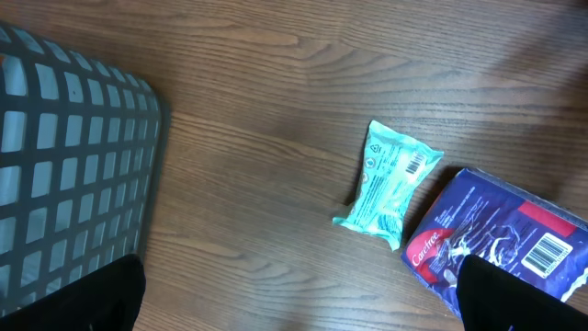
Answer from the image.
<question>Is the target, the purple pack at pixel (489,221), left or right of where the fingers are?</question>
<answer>Right</answer>
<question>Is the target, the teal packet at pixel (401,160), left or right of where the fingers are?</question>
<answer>Right</answer>
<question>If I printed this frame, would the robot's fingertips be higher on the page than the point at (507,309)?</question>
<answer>Yes</answer>
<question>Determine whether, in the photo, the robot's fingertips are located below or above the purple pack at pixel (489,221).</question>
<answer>Below</answer>
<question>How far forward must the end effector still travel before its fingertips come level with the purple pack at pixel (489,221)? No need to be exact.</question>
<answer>6 in</answer>
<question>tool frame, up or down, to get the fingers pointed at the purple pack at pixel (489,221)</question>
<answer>Down</answer>
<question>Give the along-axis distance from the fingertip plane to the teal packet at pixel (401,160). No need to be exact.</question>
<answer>9 in</answer>
